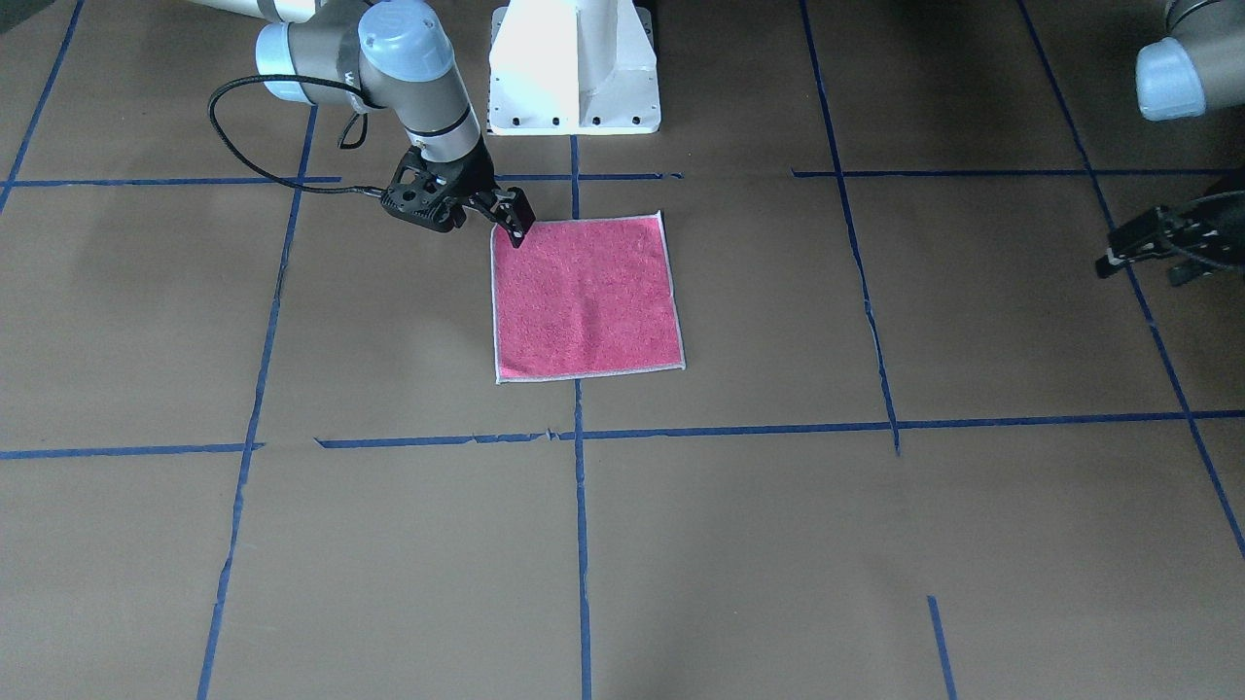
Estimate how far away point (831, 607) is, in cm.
76.2
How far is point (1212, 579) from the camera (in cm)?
79.4
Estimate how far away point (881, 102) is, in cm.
108.4
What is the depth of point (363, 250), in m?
0.927
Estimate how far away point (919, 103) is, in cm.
108.5
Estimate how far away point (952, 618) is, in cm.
76.2
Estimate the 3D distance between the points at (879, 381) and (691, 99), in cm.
53.2
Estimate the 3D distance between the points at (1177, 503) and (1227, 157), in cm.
61.5
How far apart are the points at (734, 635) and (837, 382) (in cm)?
34.5
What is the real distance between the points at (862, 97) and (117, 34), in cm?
119.7
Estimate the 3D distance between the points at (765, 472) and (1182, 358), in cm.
61.4
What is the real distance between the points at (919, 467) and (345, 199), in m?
0.860
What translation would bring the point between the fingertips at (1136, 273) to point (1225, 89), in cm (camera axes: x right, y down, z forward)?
-2.1, -14.9, -13.3
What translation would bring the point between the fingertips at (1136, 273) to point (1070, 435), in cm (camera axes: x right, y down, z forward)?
1.2, 19.3, 12.8
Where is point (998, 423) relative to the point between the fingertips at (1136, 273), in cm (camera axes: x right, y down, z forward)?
-7.8, 17.8, 13.2
